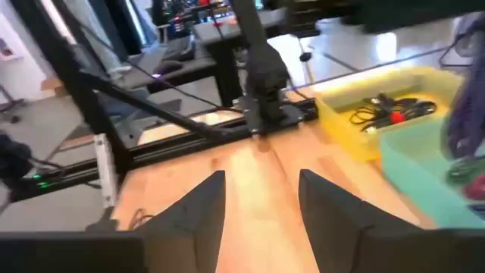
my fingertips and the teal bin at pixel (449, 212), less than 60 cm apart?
Yes
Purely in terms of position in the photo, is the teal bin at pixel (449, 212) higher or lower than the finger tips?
Lower
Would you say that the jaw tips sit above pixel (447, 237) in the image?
Yes
